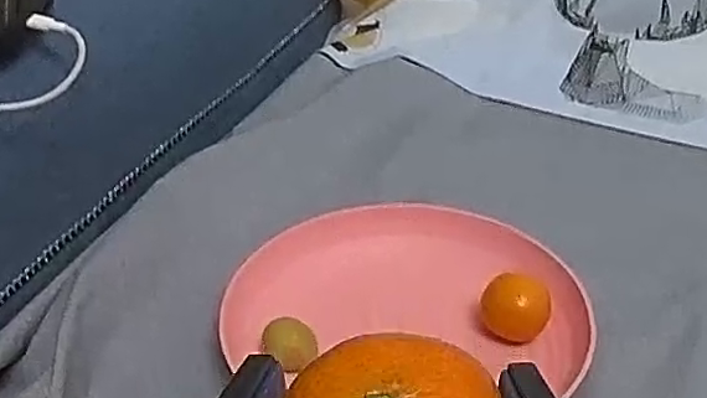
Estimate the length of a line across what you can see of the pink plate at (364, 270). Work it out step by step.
Real size ~ 19.9 cm
Opposite edges: (234, 275), (591, 313)
Apparent size = sqrt((591 - 234)**2 + (313 - 275)**2) = 359 px
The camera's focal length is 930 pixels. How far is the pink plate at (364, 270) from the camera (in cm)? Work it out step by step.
Depth = focal length * real size / apparent size = 930 * 19.9 / 359 = 51.6 cm
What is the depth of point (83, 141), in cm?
52.5
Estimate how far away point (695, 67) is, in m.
0.76
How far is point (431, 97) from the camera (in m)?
0.73
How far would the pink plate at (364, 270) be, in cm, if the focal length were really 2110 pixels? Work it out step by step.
Depth = focal length * real size / apparent size = 2110 * 19.9 / 359 = 117.0 cm
